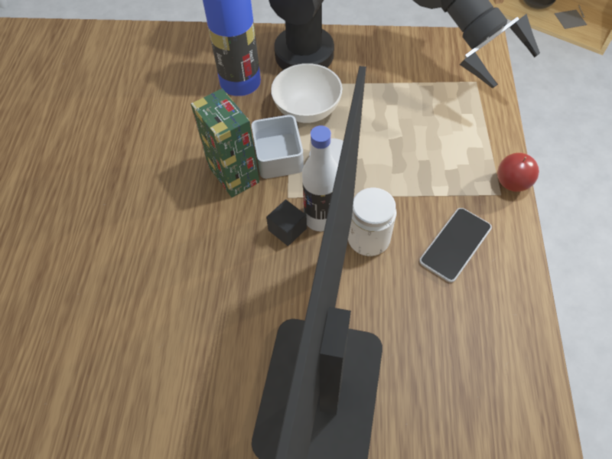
Prompt: Camera distance of the box at 226,141 in centimeters?
Response: Close to 91.2 centimeters.

Prompt: State how much farther from the camera the bin at 278,144 is than the block at 287,222. Report lengths in centimeters.
Response: Roughly 14.5 centimeters farther from the camera.

Prompt: Judging from the image, how far is the block at 287,222 from the bowl at 307,92 in centimeters?
Response: The distance is about 34.7 centimeters.

Prompt: What's the distance from my viewpoint to the bowl at 307,92 in centimeters?
Response: About 116.1 centimeters from the camera.

Prompt: Point 250,11 — depth in centimeters?
Response: The depth is 102.9 centimeters.

Prompt: What is the depth value of point 121,115 in centimeters?
Response: 115.1 centimeters, roughly.

Prompt: how far away is point 296,109 from the camera in this shot
Report lengths in centimeters.
Response: Around 114.2 centimeters.

Prompt: What's the depth to point 319,29 in centimeters?
Response: Point 319,29 sits about 114.5 centimeters away.

